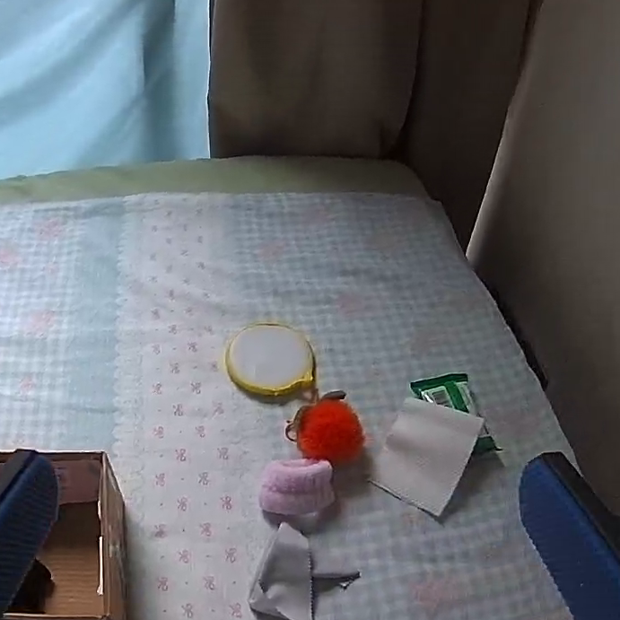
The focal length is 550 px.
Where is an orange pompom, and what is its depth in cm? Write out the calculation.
Position in the image: (330, 431)
Edges: (308, 403), (345, 464)
Apparent size = sqrt((345 - 308)^2 + (464 - 403)^2) = 71 px
True size: about 7.7 cm
Distance = focal length * true size / apparent size = 550 * 7.7 / 71 = 59.6 cm
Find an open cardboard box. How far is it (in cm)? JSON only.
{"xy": [115, 550], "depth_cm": 45.1}
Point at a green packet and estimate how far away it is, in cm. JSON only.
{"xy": [447, 390], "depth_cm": 63.0}
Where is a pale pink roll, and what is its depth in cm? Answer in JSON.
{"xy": [299, 487], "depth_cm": 52.7}
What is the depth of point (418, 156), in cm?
104.3
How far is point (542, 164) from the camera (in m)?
0.86
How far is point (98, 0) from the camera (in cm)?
93.8
